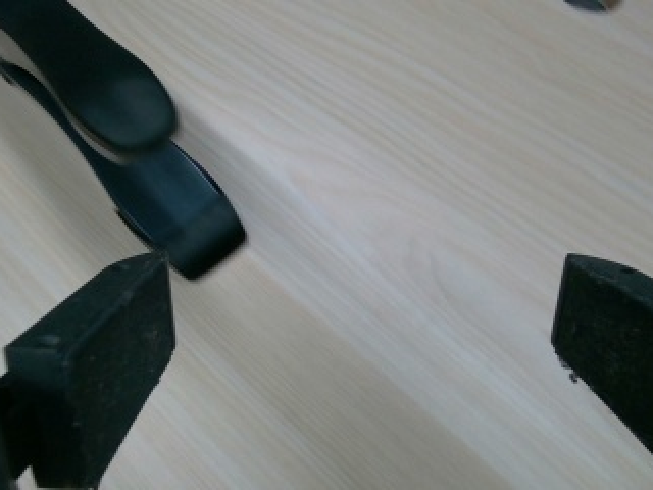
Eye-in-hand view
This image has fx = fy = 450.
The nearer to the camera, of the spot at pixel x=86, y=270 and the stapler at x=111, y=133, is the stapler at x=111, y=133.
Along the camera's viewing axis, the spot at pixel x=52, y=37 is 17.3 cm out.
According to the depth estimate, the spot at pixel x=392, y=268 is 23.3 cm from the camera.
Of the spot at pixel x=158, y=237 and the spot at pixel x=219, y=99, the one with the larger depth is the spot at pixel x=219, y=99.
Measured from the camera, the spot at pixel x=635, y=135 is 27.4 cm away.
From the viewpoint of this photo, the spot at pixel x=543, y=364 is 21.3 cm away.
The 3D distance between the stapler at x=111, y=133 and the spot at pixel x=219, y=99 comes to 14.2 cm.
